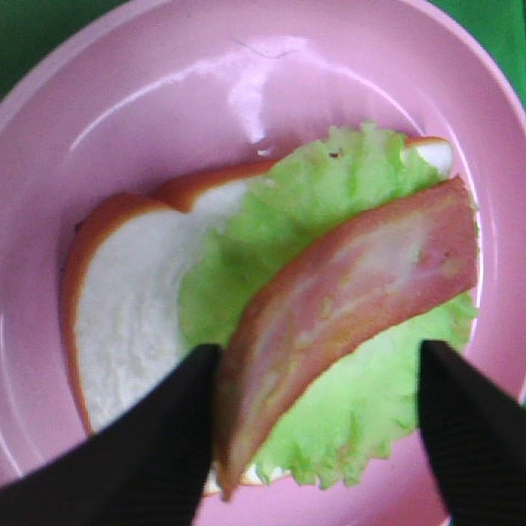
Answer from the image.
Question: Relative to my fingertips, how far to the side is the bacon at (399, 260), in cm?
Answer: 2.8 right

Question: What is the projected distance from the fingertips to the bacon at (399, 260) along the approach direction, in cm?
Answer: 6.1

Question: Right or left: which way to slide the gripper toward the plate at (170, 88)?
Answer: left

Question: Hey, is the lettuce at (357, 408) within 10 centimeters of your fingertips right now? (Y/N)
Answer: Y.

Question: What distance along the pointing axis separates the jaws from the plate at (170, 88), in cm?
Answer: 5.6

